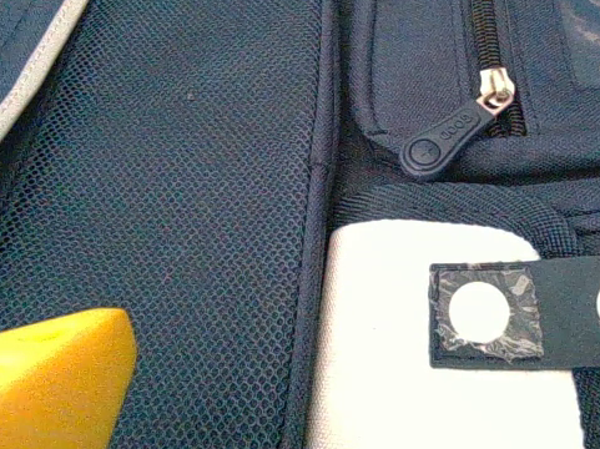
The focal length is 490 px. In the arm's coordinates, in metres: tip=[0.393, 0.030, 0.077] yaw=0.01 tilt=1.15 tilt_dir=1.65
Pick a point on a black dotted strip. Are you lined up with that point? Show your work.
Black dotted strip: pixel (553, 313)
Spot straight below the gripper: (392, 373)
Error right in the image ≈ 0.039 m
Error up in the image ≈ 0.011 m
Image right, in the arm's axes = (cos(yaw), sin(yaw)) = (cos(0.01), sin(0.01)) = (1.000, 0.010)
Image up, in the arm's axes = (-sin(yaw), cos(yaw)) = (-0.010, 1.000)
Move = error right × image right + error up × image up = 0.039 × (1.000, 0.010) + 0.011 × (-0.010, 1.000) = (0.039, 0.011) m
Goal = tip + move = (0.393, 0.030) + (0.039, 0.011) = (0.432, 0.041) m
Length of the move = √(0.039² + 0.011²) = 0.041 m
Lined up (within 0.02 m)? 0.041 ≥ 0.02, so no
